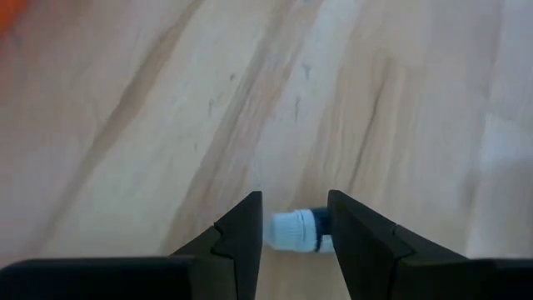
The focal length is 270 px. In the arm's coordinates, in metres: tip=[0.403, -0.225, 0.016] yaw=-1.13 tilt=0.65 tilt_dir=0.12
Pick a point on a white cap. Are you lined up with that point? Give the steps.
White cap: pixel (291, 231)
Spot straight below the gripper: (281, 203)
Offset right in the image ~ 0.001 m
Offset up in the image ~ -0.013 m
Image right, in the arm's axes = (cos(yaw), sin(yaw)) = (cos(-1.13), sin(-1.13)) = (0.427, -0.904)
Image up, in the arm's axes = (-sin(yaw), cos(yaw)) = (0.904, 0.427)
Move = offset right * image right + offset up * image up = 0.001 * (0.427, -0.904) + (-0.013) * (0.904, 0.427) = (-0.011, -0.006) m
Target = tip + move = (0.403, -0.225) + (-0.011, -0.006) = (0.392, -0.231) m
Length of the move = sqrt((-0.011)**2 + (-0.006)**2) = 0.013 m
Lined up (within 0.02 m)? 0.013 < 0.02, so yes
